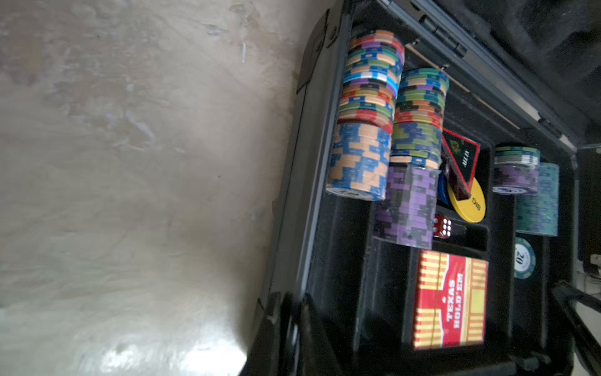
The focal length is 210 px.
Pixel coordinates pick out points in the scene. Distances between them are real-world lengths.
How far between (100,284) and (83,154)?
0.189 feet

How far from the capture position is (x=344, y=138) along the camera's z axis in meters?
0.116

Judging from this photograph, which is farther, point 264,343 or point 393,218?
point 393,218

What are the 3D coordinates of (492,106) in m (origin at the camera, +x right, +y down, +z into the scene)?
(0.153, -0.054, 0.159)

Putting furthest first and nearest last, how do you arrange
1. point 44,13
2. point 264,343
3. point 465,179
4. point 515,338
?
point 515,338
point 465,179
point 44,13
point 264,343

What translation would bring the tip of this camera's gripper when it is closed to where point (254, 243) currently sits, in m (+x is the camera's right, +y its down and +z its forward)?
(-0.022, -0.015, 0.034)

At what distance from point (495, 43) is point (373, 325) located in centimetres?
19.2

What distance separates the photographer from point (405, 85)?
14.3 centimetres

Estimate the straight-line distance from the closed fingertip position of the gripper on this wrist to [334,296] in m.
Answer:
0.050

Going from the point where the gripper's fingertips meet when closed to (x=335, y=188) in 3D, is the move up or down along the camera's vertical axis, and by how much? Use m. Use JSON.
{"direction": "up", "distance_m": 0.047}

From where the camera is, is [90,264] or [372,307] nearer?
[90,264]

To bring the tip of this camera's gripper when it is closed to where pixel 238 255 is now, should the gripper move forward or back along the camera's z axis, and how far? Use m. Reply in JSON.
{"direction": "forward", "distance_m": 0.030}

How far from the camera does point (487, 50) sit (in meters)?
0.138

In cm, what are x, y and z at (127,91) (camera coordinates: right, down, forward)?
(-8.3, -4.3, 10.6)

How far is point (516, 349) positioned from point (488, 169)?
147mm

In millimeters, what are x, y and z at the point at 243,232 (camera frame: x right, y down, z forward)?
(-28, 28, 127)

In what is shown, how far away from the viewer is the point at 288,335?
2.73 inches

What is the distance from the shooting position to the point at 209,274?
0.387 ft

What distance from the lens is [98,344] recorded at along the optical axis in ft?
0.322

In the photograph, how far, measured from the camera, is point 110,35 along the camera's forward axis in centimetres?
10.5

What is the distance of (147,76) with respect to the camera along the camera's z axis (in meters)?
0.110

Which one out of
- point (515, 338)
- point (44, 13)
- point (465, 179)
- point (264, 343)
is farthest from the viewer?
point (515, 338)

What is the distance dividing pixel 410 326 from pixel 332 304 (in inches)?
2.24

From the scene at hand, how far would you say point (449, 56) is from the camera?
0.130 m

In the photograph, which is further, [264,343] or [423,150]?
[423,150]

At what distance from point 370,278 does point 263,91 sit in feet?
0.459

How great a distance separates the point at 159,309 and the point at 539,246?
356mm
